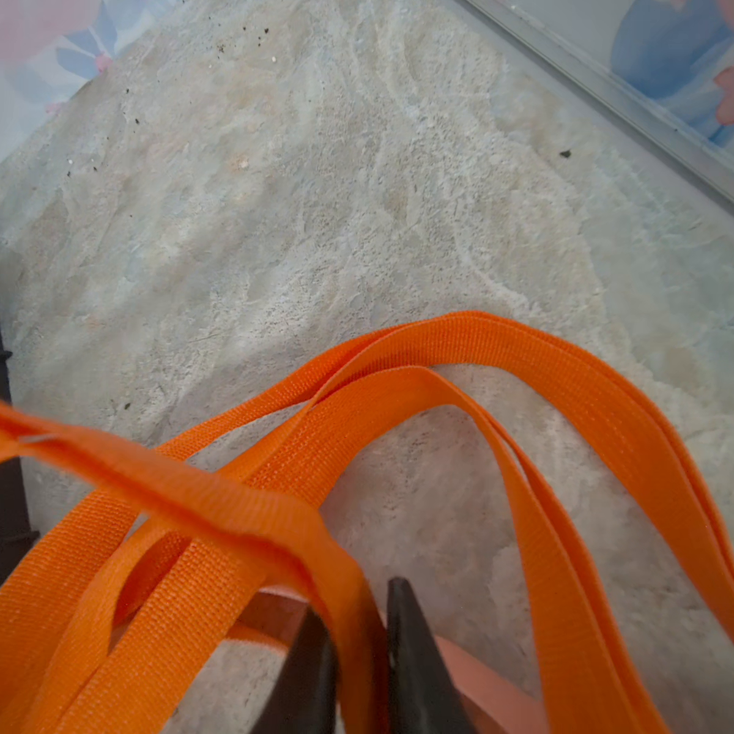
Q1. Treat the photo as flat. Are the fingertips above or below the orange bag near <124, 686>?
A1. above

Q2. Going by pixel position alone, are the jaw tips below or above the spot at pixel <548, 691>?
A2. above

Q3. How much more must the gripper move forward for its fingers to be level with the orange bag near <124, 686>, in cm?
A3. 0.7 centimeters

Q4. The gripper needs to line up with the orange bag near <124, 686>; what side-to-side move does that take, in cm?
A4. 7.4 centimeters to the left

